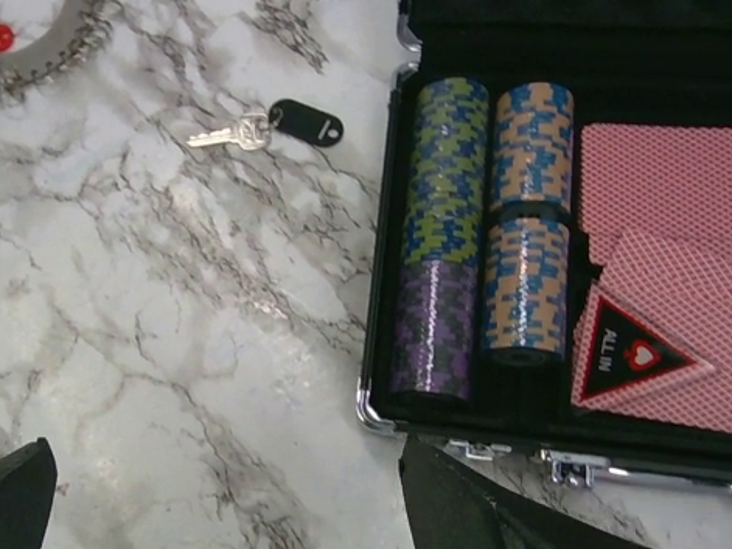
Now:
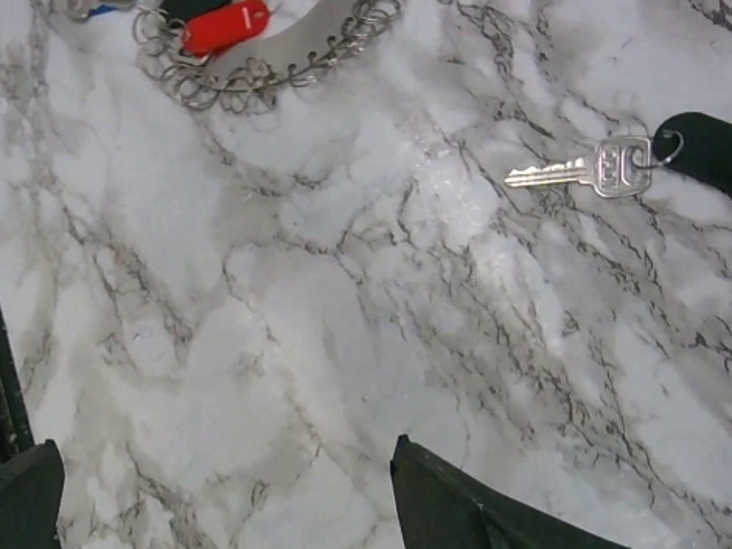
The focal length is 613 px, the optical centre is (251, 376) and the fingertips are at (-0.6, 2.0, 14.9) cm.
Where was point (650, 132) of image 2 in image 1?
[266, 110]
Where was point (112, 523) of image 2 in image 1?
out of view
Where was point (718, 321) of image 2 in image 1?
[314, 216]
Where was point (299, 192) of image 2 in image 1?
[47, 159]
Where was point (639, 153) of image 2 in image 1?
[262, 123]
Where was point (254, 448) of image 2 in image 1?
[27, 347]
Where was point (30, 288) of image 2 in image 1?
out of view
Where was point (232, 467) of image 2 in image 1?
[10, 365]
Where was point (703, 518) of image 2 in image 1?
[319, 331]
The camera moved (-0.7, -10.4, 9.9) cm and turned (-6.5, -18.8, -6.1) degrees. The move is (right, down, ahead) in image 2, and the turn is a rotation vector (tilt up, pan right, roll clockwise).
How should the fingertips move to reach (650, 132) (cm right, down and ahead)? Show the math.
In image 1: (266, 110)
Lens distortion: small
Without the rotation = (266, 110) rotated by (6.5, 18.8, 6.1) degrees = (522, 13)
Shift in x = 522 - 650 = -128 px
Pixels from centre = 522 - 251 = 271 px
Depth = (focal length * move right - pixels from centre * move ahead) / shift = (613 * (-0.7) - 271 * 9.9) / (-128) = (-429.1 - 2682.9) / (-128) = -3112 / (-128) = 24.3 cm
Right of the camera: about 16.1 cm
Down from the camera: about -9.8 cm
From the fingertips = (right, down, depth) - fingertips = (16.1, -9.8, 24.3) - (-0.6, 2.0, 14.9) = (16.7, -11.8, 9.4) cm
Between the fingers? no
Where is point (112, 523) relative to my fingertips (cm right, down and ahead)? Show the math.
In image 1: out of view, so can't triangulate
Estimated depth: about 32.2 cm
Right of the camera = (x - centre x) * depth / focal length = (112 - 251) * 32.2 / 613 = -7.3 cm
Down from the camera = (y - centre y) * depth / focal length = (523 - 376) * 32.2 / 613 = 7.7 cm
From the fingertips = (right, down, depth) - fingertips = (-7.3, 7.7, 32.2) - (-0.6, 2.0, 14.9) = (-6.7, 5.7, 17.3) cm
Between the fingers? no
